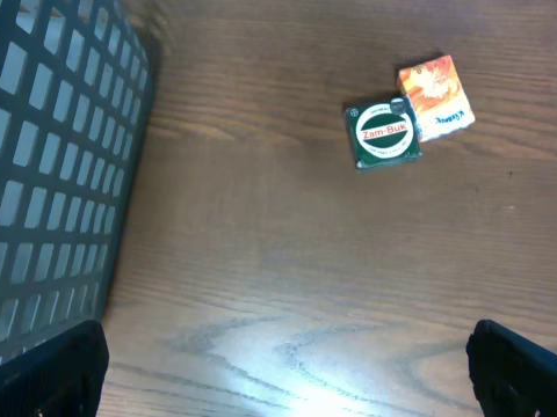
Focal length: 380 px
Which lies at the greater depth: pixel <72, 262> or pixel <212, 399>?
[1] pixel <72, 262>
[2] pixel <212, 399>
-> [2] pixel <212, 399>
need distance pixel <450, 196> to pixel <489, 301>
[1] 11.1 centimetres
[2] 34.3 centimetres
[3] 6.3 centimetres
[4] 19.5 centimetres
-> [1] 11.1 centimetres
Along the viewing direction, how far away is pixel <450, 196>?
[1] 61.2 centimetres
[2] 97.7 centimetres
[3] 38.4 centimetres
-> [3] 38.4 centimetres
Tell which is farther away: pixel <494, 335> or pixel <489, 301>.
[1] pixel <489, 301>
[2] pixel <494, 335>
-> [1] pixel <489, 301>
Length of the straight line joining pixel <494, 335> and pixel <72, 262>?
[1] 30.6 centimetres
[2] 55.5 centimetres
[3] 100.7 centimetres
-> [1] 30.6 centimetres
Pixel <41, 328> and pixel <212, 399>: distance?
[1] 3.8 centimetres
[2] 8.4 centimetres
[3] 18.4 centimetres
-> [3] 18.4 centimetres
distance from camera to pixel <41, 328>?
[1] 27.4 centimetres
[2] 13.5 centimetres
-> [1] 27.4 centimetres
